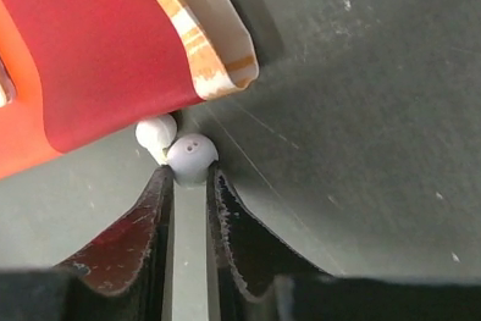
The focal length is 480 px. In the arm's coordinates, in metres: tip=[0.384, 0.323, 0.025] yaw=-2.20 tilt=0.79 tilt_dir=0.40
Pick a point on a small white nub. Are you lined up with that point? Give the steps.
Small white nub: pixel (155, 132)
Where the gripper would land if lowered vertically: (209, 166)
Offset right in the image ≈ -0.014 m
Offset up in the image ≈ 0.012 m
Image right, in the arm's axes = (cos(yaw), sin(yaw)) = (cos(-2.20), sin(-2.20)) = (-0.589, -0.808)
Image up, in the arm's axes = (-sin(yaw), cos(yaw)) = (0.808, -0.589)
Move = offset right × image right + offset up × image up = -0.014 × (-0.589, -0.808) + 0.012 × (0.808, -0.589) = (0.018, 0.004) m
Target = tip + move = (0.384, 0.323) + (0.018, 0.004) = (0.402, 0.327) m
Length of the move = √(0.018² + 0.004²) = 0.018 m
Lined up (within 0.02 m)? 0.018 < 0.02, so yes
